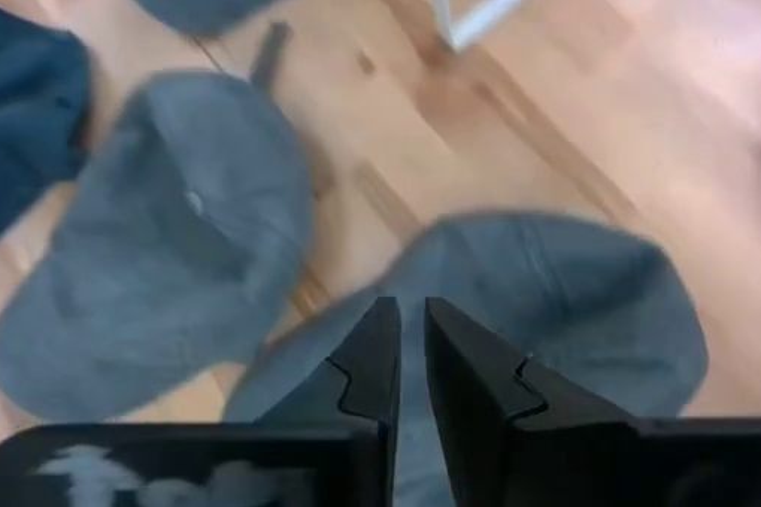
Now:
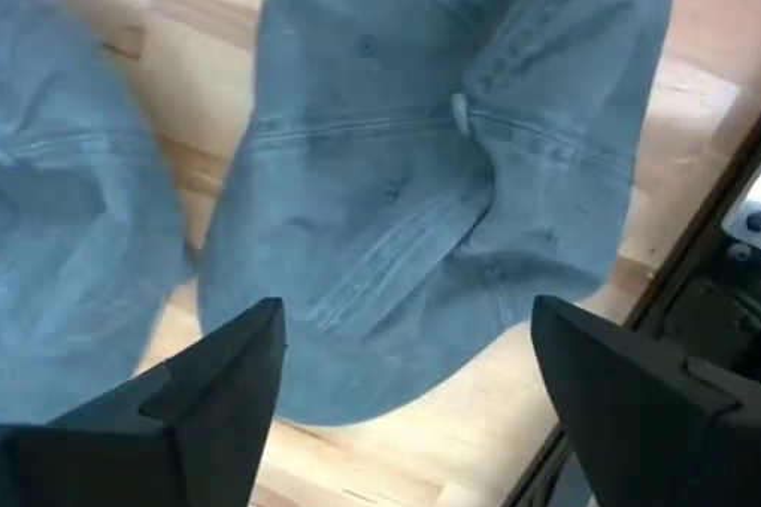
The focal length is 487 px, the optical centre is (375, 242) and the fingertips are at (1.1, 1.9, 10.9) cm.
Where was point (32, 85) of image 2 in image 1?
[257, 185]
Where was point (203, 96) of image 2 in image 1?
[347, 248]
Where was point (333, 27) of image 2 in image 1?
[470, 264]
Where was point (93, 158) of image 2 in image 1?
[261, 246]
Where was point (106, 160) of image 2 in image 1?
[270, 253]
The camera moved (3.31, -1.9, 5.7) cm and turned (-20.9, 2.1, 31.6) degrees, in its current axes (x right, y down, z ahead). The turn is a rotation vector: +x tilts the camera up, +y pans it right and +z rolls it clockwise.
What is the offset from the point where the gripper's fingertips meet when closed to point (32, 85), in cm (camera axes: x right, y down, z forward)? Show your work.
Same point in image 1: (257, 185)
Lens distortion: small
Without the rotation = (257, 185) rotated by (20.9, -2.1, -31.6) degrees = (163, 84)
Disparity in x = 163 - 32 = 131 px
Pixels from centre = 163 - 375 = -212 px
Depth = (focal length × move right - pixels from centre × move ahead) / disparity = (487 × 3.31 - (-212) × 5.7) / 131 = (1611.97 - (-1208.4)) / 131 = 2820.37 / 131 = 21.5 cm
Right of the camera ≈ -15.4 cm
Down from the camera ≈ -7.0 cm
Offset = (right, down, depth) - fingertips = (-15.4, -7.0, 21.5) - (1.1, 1.9, 10.9) = (-16.5, -8.9, 10.6) cm
If I closed now, would that point be between the fingertips? no
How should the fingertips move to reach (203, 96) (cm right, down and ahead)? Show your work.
Same point in image 1: (347, 248)
Lens distortion: small
Without the rotation = (347, 248) rotated by (20.9, -2.1, -31.6) degrees = (285, 93)
Disparity in x = 285 - 203 = 82 px
Pixels from centre = 285 - 375 = -90 px
Depth = (focal length × move right - pixels from centre × move ahead) / disparity = (487 × 3.31 - (-90) × 5.7) / 82 = (1611.97 - (-513)) / 82 = 2124.97 / 82 = 25.9 cm
Right of the camera = (x - centre x) × depth / focal length = (203 - 375) × 25.9 / 487 = -9.1 cm
Down from the camera = (y - centre y) × depth / focal length = (96 - 242) × 25.9 / 487 = -7.8 cm
Offset = (right, down, depth) - fingertips = (-9.1, -7.8, 25.9) - (1.1, 1.9, 10.9) = (-10.2, -9.7, 15.0) cm
If I closed now, would that point be between the fingertips? no
